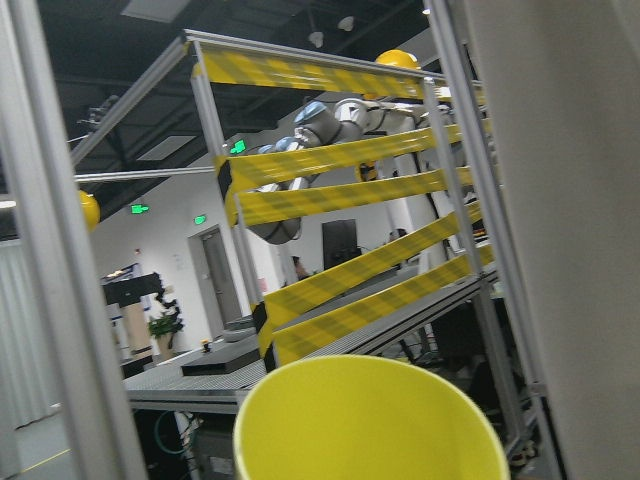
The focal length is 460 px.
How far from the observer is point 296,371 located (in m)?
0.194

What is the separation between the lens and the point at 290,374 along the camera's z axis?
19.3cm
